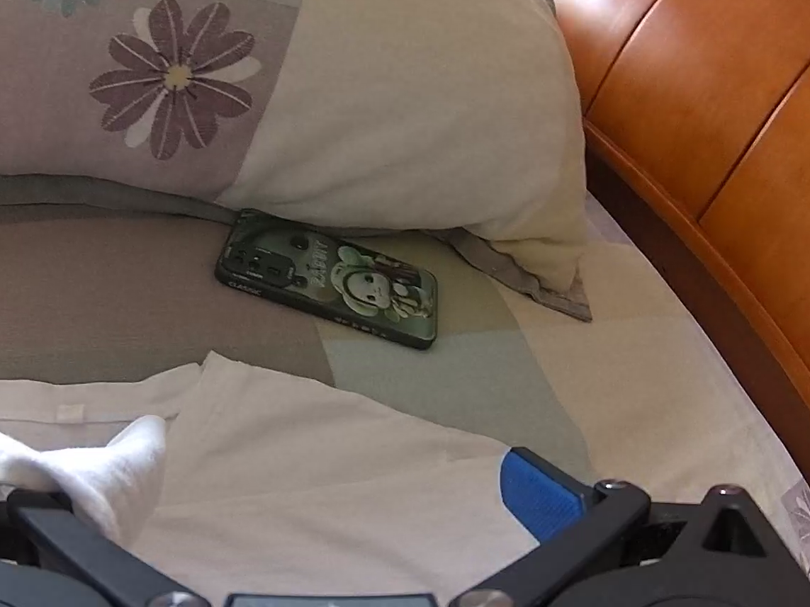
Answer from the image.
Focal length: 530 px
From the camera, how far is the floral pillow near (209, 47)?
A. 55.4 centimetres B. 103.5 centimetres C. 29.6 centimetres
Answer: C
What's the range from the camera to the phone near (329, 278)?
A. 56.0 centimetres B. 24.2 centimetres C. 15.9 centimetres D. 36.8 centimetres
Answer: D
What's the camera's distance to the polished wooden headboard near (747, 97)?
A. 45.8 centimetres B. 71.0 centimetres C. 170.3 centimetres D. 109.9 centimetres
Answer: A
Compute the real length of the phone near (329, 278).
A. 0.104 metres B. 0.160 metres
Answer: B
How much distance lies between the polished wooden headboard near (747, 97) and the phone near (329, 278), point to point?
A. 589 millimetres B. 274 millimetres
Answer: A
